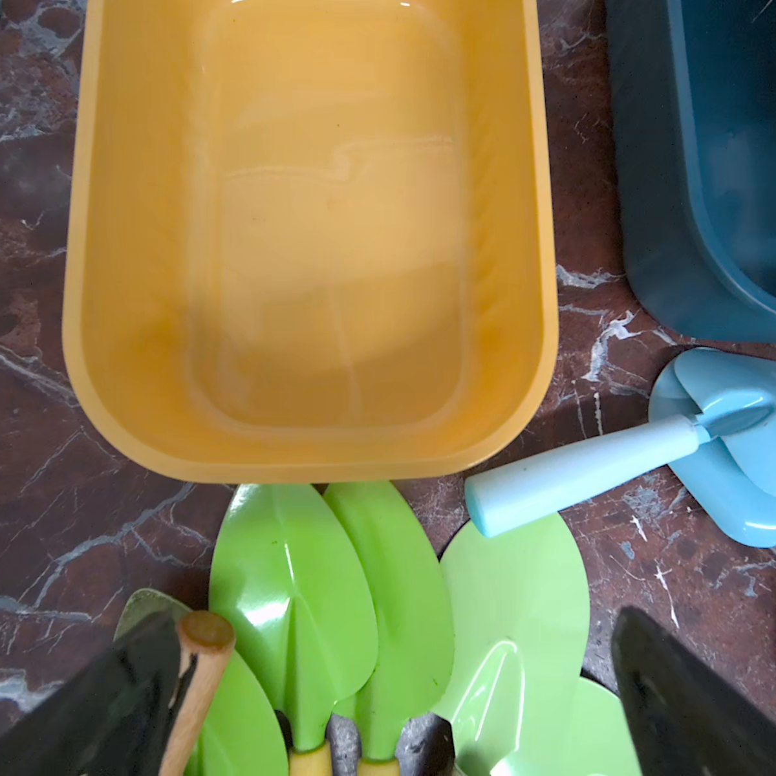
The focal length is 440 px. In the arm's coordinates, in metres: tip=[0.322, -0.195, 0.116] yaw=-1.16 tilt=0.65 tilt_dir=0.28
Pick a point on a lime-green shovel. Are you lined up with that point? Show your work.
Lime-green shovel: at (242, 739)
Where the gripper would land if lowered vertically: (374, 552)
Error right in the picture ≈ -0.053 m
Error up in the picture ≈ -0.069 m
Picture right, in the arm's axes = (cos(yaw), sin(yaw)) = (cos(-1.16), sin(-1.16)) = (0.399, -0.917)
Picture up, in the arm's axes = (-sin(yaw), cos(yaw)) = (0.917, 0.399)
Move = error right × picture right + error up × picture up = -0.053 × (0.399, -0.917) + (-0.069) × (0.917, 0.399) = (-0.084, 0.021) m
Target = tip + move = (0.322, -0.195) + (-0.084, 0.021) = (0.238, -0.174) m
Distance to move = √((-0.084)² + 0.021²) = 0.087 m
Lined up (within 0.02 m)? 0.087 ≥ 0.02, so no
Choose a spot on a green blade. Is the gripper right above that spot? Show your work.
Green blade: at (290, 591)
Where the gripper would land if lowered vertically: (374, 552)
Error right in the picture ≈ -0.036 m
Error up in the picture ≈ -0.016 m
Picture right, in the arm's axes = (cos(yaw), sin(yaw)) = (cos(-1.16), sin(-1.16)) = (0.399, -0.917)
Picture up, in the arm's axes = (-sin(yaw), cos(yaw)) = (0.917, 0.399)
Move = error right × picture right + error up × picture up = -0.036 × (0.399, -0.917) + (-0.016) × (0.917, 0.399) = (-0.029, 0.027) m
Target = tip + move = (0.322, -0.195) + (-0.029, 0.027) = (0.293, -0.168) m
Distance to move = √((-0.029)² + 0.027²) = 0.040 m
Lined up (within 0.02 m)? 0.040 ≥ 0.02, so no
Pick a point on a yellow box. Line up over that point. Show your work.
Yellow box: at (312, 281)
Where the gripper would land if lowered vertically: (374, 552)
Error right in the picture ≈ -0.030 m
Error up in the picture ≈ 0.117 m
Picture right, in the arm's axes = (cos(yaw), sin(yaw)) = (cos(-1.16), sin(-1.16)) = (0.399, -0.917)
Picture up, in the arm's axes = (-sin(yaw), cos(yaw)) = (0.917, 0.399)
Move = error right × picture right + error up × picture up = -0.030 × (0.399, -0.917) + 0.117 × (0.917, 0.399) = (0.095, 0.074) m
Target = tip + move = (0.322, -0.195) + (0.095, 0.074) = (0.417, -0.121) m
Distance to move = √(0.095² + 0.074²) = 0.120 m
Lined up before the move (within 0.02 m)? 0.120 ≥ 0.02, so no
